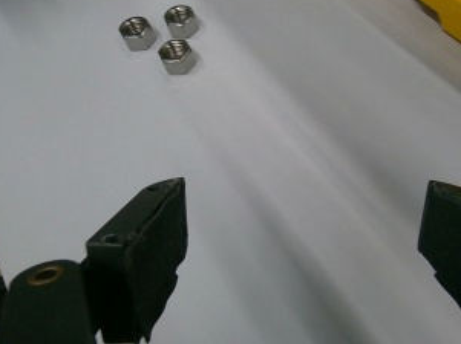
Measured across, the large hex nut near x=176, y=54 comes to 2cm.
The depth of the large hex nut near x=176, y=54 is 23cm.
